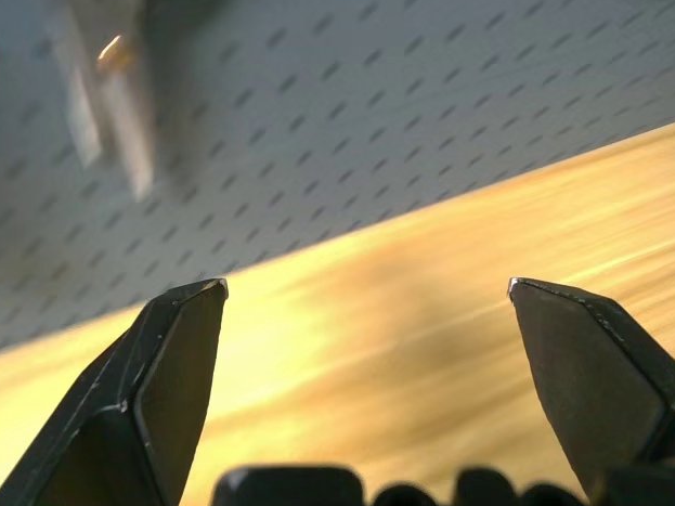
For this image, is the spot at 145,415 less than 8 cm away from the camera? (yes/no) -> Yes.
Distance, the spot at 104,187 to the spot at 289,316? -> 13.2 cm.
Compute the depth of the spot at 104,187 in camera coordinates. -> 23.2 cm.
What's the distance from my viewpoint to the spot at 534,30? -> 24.0 cm.
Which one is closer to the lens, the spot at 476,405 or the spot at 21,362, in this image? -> The spot at 476,405.
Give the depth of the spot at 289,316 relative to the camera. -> 27.9 cm.
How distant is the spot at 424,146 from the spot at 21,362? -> 31.4 cm.
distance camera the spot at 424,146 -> 27.5 cm.
